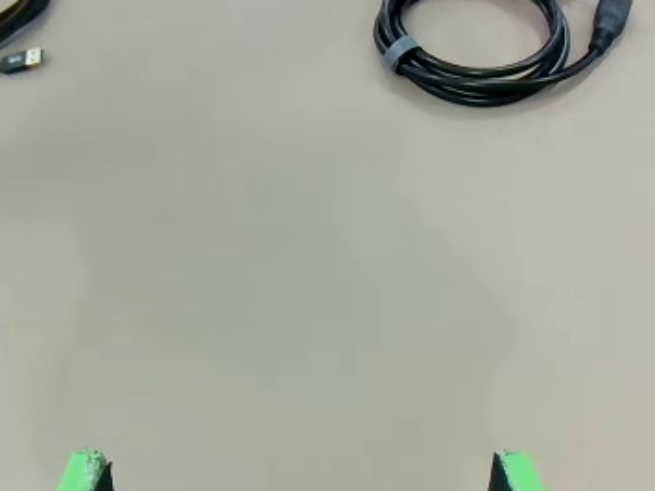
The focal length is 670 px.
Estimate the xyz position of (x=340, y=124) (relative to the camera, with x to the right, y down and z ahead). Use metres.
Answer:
(0.008, -0.072, 0.396)

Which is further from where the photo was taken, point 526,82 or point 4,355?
point 526,82

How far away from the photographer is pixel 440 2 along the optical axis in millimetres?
444

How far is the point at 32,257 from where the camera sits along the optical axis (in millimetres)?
367

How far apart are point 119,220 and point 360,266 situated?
141 millimetres

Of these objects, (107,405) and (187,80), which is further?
(187,80)

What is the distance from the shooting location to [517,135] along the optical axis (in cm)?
38.4

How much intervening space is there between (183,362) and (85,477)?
0.206 m

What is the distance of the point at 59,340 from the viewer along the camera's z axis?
13.38 inches

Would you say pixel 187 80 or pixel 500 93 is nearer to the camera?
pixel 500 93

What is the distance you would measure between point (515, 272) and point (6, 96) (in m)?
0.360

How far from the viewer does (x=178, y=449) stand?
308 mm

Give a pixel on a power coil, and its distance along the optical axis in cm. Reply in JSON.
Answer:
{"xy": [476, 17], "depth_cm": 43.5}

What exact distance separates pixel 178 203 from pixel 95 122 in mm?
94

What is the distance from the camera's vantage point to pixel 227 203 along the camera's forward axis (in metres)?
0.374

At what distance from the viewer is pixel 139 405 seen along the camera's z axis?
32.0 cm

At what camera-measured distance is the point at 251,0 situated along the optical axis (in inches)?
18.07

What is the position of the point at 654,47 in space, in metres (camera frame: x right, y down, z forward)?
(0.225, -0.139, 0.415)
